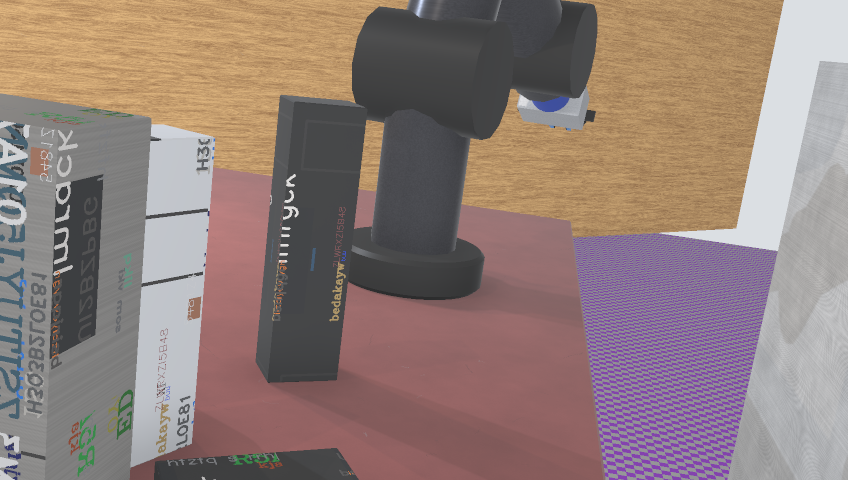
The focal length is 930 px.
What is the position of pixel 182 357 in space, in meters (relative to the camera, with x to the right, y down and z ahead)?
(-0.126, 0.062, 0.489)

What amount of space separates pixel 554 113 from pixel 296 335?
679 mm

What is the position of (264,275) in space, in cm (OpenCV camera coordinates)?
(-10.6, 2.4, 62.1)

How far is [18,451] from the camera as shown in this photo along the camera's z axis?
33.9cm

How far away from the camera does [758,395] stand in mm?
1259

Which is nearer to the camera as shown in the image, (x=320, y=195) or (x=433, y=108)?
(x=320, y=195)

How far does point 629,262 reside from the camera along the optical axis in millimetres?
4130

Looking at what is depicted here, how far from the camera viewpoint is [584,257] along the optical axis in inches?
161.91

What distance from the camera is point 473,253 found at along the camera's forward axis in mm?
878

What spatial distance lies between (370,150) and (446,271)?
2854 mm

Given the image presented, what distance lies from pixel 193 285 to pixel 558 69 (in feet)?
2.045

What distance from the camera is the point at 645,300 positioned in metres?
3.536

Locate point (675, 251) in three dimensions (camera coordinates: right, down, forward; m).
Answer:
(1.209, 0.055, 4.488)

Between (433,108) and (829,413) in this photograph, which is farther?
(829,413)

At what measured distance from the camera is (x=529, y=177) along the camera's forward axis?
4.216m

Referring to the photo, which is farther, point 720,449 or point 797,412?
point 720,449

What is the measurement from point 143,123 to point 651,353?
8.917 feet

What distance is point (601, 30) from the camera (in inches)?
167.41

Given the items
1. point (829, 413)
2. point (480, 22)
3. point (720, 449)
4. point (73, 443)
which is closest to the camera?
point (73, 443)

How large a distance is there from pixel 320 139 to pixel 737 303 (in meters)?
3.368

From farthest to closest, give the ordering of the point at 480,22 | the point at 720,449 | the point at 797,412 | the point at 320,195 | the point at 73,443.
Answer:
the point at 720,449 > the point at 797,412 > the point at 480,22 > the point at 320,195 > the point at 73,443

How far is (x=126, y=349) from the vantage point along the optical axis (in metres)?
0.383

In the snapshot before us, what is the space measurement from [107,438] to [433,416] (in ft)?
0.820
